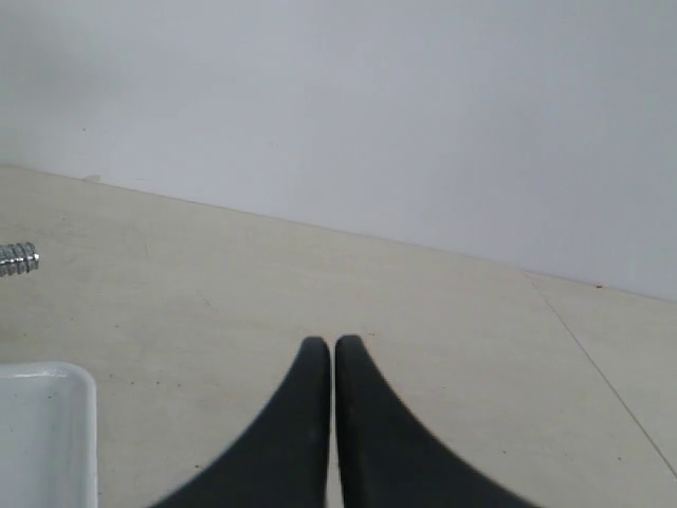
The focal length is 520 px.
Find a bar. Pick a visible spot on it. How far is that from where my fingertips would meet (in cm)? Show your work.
Where the fingertips would meet: at (343, 378), depth ≈ 12.0 cm
Bar: at (18, 258), depth ≈ 40.3 cm
Ahead = object depth - fingertip depth = 40.3 - 12.0 = 28.3 cm
Right of the fingertips ≈ -24.5 cm
Down from the fingertips ≈ -1.3 cm
Distance = sqrt(ahead^2 + right^2 + down^2) = sqrt(28.3^2 + (-24.5)^2 + (-1.3)^2) = 37.5 cm
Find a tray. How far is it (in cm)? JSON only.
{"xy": [42, 422], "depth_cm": 33.6}
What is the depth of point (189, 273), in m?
0.532
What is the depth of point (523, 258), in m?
0.738
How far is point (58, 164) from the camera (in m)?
0.657
